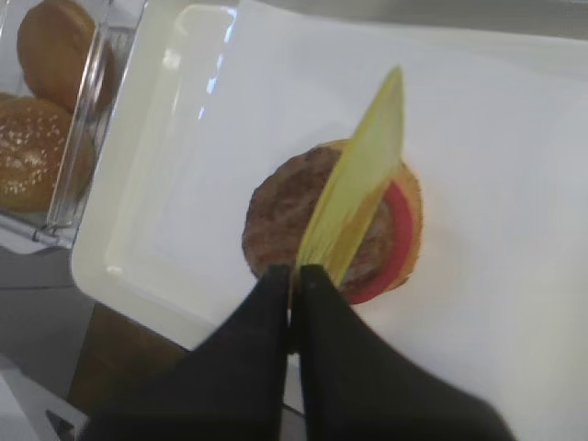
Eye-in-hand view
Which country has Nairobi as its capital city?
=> Kenya
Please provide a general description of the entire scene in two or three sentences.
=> A dark gripper holds a thin yellow piece above a brown patty and a red slice, which rest on a white surface with a pale rim. At the upper left, rounded golden-brown items resembling buns sit beside a clear-edged container. A brown surface is partly visible at the lower left.
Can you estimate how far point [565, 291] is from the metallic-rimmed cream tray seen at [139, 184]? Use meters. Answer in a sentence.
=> A straight line from the metallic-rimmed cream tray seen at [139, 184] to point [565, 291] would be 0.297 m long.
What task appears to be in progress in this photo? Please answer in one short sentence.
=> The gripper appears to be assembling a burger.
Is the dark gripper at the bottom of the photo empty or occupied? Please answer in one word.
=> Occupied
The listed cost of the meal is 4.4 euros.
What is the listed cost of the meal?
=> 4.4 euros
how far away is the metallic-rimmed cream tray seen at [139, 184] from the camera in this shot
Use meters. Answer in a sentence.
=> The distance from the camera to the metallic-rimmed cream tray seen at [139, 184] comes out to 0.358 m.
